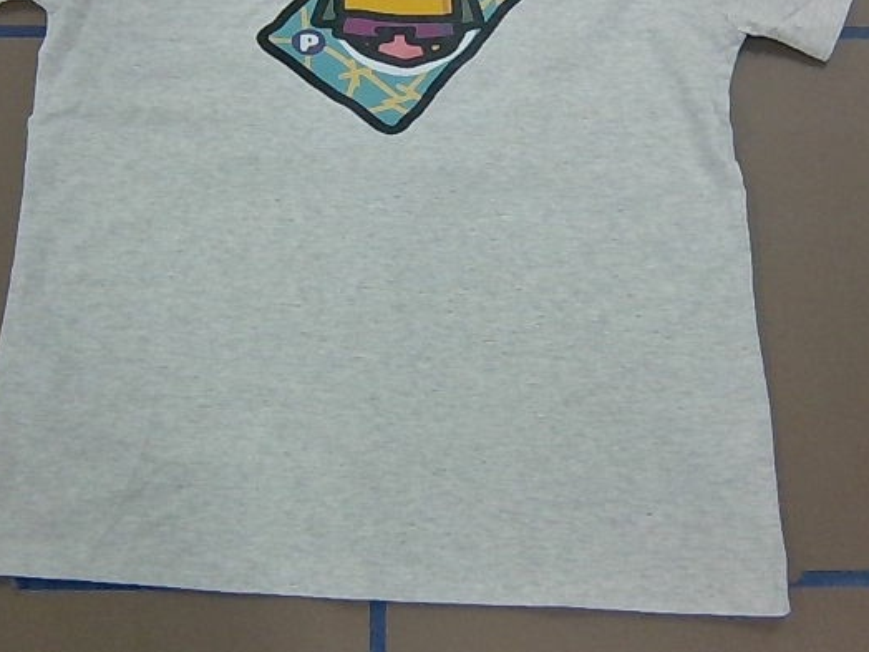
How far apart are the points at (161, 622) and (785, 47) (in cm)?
61.1
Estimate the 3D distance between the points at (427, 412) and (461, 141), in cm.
20.0
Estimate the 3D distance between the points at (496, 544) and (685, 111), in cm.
34.5
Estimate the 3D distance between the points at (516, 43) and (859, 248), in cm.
29.4
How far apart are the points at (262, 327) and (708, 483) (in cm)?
32.2
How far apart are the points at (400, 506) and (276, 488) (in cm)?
8.5
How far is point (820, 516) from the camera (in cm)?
77.8
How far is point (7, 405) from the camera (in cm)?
79.0
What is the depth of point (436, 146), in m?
0.856
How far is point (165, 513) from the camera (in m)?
0.768
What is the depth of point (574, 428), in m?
0.789
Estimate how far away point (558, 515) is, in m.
0.770
